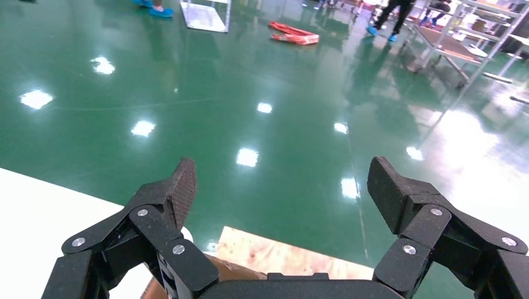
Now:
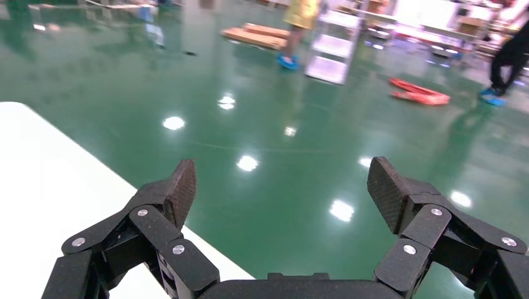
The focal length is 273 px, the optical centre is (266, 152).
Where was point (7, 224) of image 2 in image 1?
out of view
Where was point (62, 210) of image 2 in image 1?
out of view
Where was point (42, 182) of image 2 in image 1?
out of view
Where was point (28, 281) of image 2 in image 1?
out of view
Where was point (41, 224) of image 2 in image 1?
out of view
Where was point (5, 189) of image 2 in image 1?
out of view
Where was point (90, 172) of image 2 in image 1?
out of view
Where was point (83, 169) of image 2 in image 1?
out of view
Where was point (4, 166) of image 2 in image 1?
out of view
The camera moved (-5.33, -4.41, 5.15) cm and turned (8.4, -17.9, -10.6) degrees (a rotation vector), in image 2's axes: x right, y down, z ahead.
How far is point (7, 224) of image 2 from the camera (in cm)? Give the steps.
Same point in image 1: out of view, so can't triangulate
Estimated depth: about 52.6 cm
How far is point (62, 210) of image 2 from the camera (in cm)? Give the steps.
Same point in image 1: out of view, so can't triangulate
Estimated depth: about 56.2 cm
